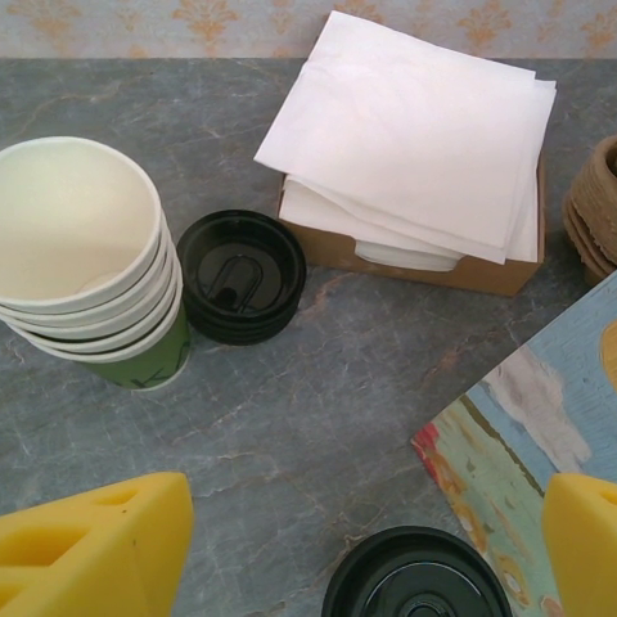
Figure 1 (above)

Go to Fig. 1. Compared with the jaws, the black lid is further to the right in the image.
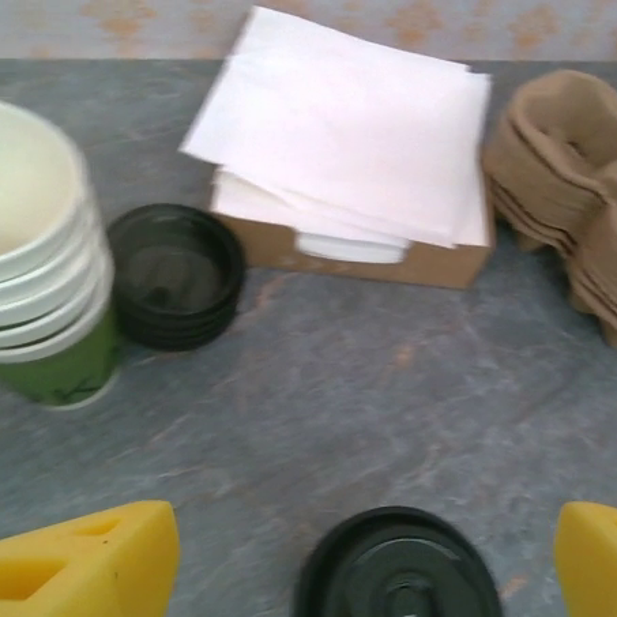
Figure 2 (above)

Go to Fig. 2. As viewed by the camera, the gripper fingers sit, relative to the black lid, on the right.
